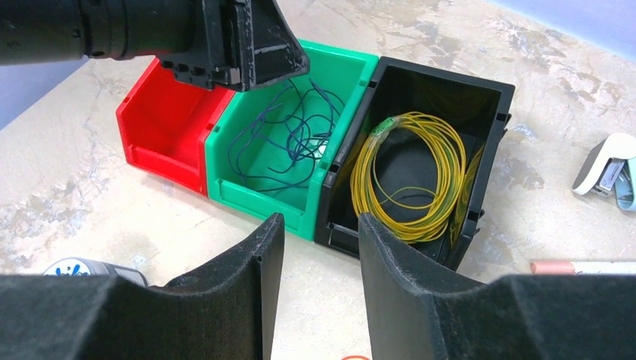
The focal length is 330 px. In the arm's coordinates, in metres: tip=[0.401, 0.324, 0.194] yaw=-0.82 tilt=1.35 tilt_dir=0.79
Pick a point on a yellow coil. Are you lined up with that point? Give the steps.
Yellow coil: at (433, 130)
Spot straight below the gripper: (355, 282)
Gap right in the image: about 0.088 m
Gap up in the image: about 0.143 m
Image right, in the arm's axes = (cos(yaw), sin(yaw)) = (cos(-0.82), sin(-0.82)) = (0.682, -0.731)
Image up, in the arm's axes = (-sin(yaw), cos(yaw)) = (0.731, 0.682)
Move = gap right * image right + gap up * image up = 0.088 * (0.682, -0.731) + 0.143 * (0.731, 0.682) = (0.165, 0.033) m
Goal = tip + move = (0.401, 0.324) + (0.165, 0.033) = (0.566, 0.357) m
Distance to move = sqrt(0.165^2 + 0.033^2) = 0.168 m
Lined up (within 0.02 m)? 0.168 >= 0.02, so no
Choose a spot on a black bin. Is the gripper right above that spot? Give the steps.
Black bin: at (469, 100)
Spot straight below the gripper: (355, 282)
Gap right in the image: about 0.116 m
Gap up in the image: about 0.148 m
Image right, in the arm's axes = (cos(yaw), sin(yaw)) = (cos(-0.82), sin(-0.82)) = (0.682, -0.731)
Image up, in the arm's axes = (-sin(yaw), cos(yaw)) = (0.731, 0.682)
Move = gap right * image right + gap up * image up = 0.116 * (0.682, -0.731) + 0.148 * (0.731, 0.682) = (0.187, 0.016) m
Goal = tip + move = (0.401, 0.324) + (0.187, 0.016) = (0.588, 0.340) m
Distance to move = sqrt(0.187^2 + 0.016^2) = 0.188 m
Lined up (within 0.02 m)? 0.188 >= 0.02, so no
